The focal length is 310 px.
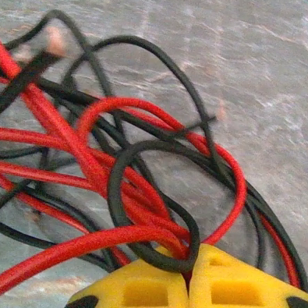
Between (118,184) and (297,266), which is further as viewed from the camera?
(297,266)

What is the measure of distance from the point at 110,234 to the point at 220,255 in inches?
1.34

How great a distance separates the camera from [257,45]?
0.137m

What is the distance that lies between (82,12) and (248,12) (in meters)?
0.078

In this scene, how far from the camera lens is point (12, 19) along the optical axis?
14.8 cm

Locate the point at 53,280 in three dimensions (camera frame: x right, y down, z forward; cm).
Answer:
(-3.9, 4.9, 12.5)

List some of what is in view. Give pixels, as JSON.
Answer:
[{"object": "black ring", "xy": [115, 190]}]

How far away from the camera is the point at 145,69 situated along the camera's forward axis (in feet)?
0.455

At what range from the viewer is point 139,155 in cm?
12.8

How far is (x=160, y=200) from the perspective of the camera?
10.1 cm

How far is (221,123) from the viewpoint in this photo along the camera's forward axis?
0.132m

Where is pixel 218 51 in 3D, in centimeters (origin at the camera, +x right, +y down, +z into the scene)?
(3.0, -4.7, 13.8)

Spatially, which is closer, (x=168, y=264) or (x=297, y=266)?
(x=168, y=264)

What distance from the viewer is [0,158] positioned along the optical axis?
13.5 centimetres

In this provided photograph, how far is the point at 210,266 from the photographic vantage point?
7.7 cm

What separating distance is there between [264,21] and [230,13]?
1.7 cm

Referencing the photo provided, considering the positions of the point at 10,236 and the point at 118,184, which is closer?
the point at 118,184

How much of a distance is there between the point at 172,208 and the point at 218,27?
0.088m
